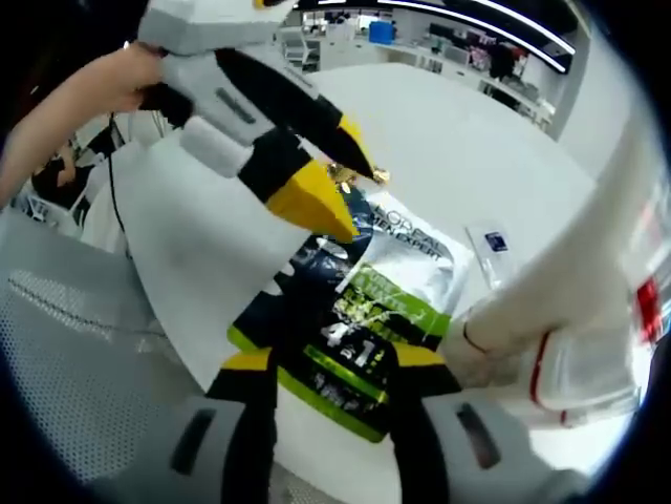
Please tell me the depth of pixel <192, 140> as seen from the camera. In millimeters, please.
64
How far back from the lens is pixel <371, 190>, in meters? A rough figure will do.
0.20
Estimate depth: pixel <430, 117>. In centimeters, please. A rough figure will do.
31
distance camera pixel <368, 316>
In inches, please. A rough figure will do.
5
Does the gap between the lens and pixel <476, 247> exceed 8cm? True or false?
true
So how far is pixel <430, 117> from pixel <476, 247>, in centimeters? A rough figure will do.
28
